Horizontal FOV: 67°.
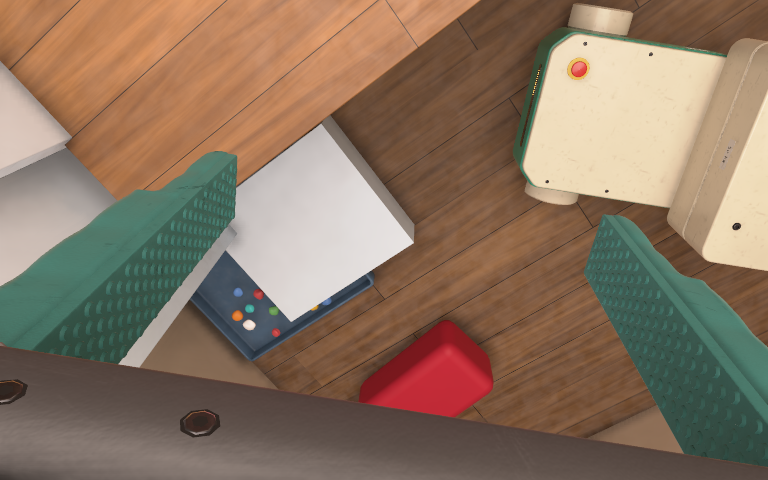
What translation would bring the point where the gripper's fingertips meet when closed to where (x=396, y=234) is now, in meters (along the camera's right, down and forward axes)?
(0.022, -0.006, 1.350)

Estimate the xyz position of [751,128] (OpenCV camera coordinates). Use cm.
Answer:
(70.6, -21.4, 111.5)

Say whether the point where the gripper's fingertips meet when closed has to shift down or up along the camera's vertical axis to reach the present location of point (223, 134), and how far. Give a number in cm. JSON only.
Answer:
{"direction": "up", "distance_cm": 14.5}

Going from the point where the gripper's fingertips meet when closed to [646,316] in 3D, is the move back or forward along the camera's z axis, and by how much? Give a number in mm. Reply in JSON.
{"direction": "back", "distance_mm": 50}

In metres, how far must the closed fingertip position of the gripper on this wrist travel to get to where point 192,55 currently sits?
0.70

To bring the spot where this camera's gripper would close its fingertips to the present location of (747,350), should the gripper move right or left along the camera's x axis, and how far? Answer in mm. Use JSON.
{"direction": "right", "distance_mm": 69}

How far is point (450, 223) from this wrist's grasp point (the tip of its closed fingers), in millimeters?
1480

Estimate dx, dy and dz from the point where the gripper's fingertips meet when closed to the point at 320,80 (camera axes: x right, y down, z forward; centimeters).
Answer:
(-9.9, -21.3, 59.8)

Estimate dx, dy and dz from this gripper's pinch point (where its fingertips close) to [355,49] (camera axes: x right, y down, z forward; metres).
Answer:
(-0.050, -0.249, 0.579)

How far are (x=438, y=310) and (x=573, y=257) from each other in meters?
0.43

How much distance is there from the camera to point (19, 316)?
101mm

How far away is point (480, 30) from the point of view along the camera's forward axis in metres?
1.46

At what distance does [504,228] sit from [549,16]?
574mm

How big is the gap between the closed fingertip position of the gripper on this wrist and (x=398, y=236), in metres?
1.35

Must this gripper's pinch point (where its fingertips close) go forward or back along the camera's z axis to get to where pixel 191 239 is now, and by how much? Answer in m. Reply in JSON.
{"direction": "back", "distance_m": 0.042}

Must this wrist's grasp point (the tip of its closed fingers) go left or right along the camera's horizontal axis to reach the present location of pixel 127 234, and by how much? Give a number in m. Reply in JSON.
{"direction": "left", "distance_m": 0.071}

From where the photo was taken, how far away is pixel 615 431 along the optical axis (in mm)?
1908

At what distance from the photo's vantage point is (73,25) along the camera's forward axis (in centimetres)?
79.5

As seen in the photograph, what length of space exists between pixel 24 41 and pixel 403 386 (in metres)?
1.27

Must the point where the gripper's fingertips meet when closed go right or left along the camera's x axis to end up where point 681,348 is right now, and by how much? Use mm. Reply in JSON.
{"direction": "right", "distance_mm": 60}
